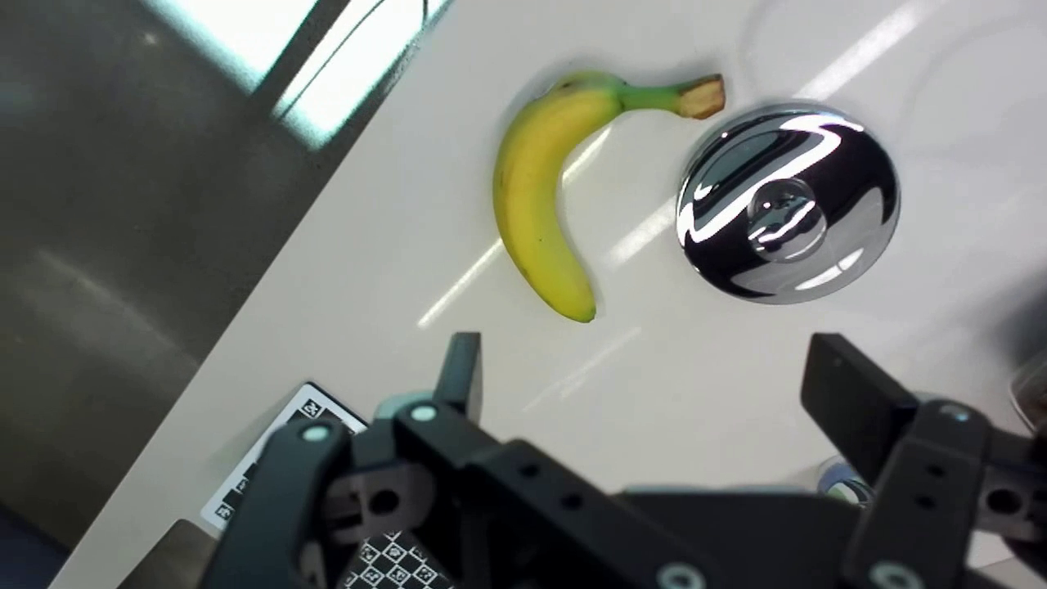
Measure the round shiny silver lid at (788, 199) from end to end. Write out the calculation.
Actual span ≈ 13.3 cm
Opposite edges: (788, 104), (788, 303)
Span in pixels = 303 − 104 = 199 px
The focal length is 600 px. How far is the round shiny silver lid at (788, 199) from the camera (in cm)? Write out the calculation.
Depth = focal length × actual span ÷ span in pixels = 600 × 13.3 ÷ 199 = 40.1 cm
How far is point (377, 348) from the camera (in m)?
0.529
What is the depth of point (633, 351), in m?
0.464
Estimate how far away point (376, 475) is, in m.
0.111
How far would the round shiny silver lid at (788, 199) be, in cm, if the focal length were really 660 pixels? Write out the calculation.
Depth = focal length × actual span ÷ span in pixels = 660 × 13.3 ÷ 199 = 44.1 cm
